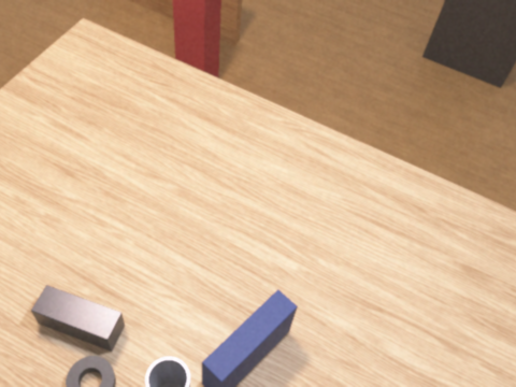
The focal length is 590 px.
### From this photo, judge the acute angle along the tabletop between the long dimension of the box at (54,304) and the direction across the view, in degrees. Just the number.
19

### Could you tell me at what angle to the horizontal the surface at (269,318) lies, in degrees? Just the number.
0

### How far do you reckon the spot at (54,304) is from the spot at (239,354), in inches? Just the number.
10.8

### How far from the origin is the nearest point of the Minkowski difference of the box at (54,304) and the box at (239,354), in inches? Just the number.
5.4

